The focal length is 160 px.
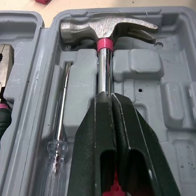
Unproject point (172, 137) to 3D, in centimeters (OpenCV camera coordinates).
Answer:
(4.6, 2.5, 9.9)

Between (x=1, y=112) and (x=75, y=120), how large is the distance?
0.164 feet

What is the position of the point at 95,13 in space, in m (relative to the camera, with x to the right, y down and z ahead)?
(-0.002, -0.071, 0.133)

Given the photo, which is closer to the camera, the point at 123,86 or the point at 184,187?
the point at 184,187

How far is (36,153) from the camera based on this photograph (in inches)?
3.83

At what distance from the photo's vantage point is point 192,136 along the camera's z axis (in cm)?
9.9

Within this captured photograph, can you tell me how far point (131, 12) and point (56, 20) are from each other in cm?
6.3

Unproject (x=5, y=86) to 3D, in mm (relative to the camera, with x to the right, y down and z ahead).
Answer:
(-66, -8, 115)

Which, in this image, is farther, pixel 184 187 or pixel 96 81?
pixel 96 81

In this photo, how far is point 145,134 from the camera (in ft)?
0.208

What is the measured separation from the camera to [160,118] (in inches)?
4.05

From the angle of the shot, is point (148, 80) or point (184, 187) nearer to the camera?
point (184, 187)

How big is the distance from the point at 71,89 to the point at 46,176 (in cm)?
5.8

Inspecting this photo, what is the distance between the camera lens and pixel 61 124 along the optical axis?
10.6 centimetres

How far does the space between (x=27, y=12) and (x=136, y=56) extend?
0.103 metres

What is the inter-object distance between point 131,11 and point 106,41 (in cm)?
3.7

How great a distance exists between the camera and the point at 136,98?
0.111m

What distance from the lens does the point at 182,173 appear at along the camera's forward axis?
91 millimetres

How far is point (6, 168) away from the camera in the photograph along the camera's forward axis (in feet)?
0.299

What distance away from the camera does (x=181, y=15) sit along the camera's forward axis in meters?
0.127
